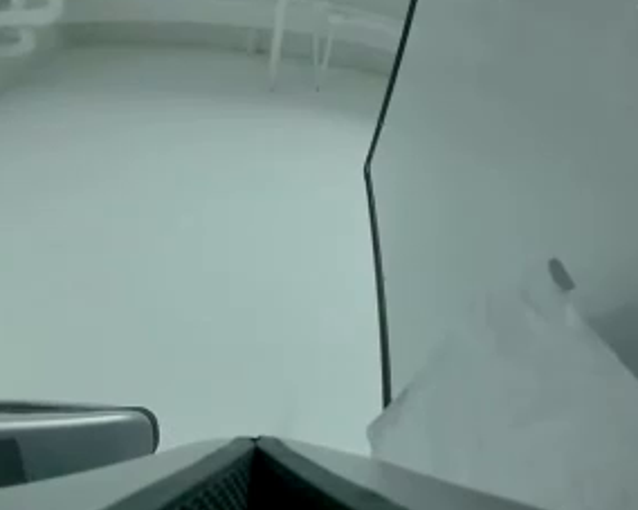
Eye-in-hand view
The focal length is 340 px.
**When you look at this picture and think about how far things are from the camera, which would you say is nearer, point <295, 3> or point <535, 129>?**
point <535, 129>

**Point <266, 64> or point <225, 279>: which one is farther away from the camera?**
point <266, 64>

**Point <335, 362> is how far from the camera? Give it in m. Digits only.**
0.85

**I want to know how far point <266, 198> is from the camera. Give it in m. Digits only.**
1.17

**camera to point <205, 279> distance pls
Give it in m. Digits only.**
0.90

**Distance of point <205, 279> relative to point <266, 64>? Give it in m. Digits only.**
1.65

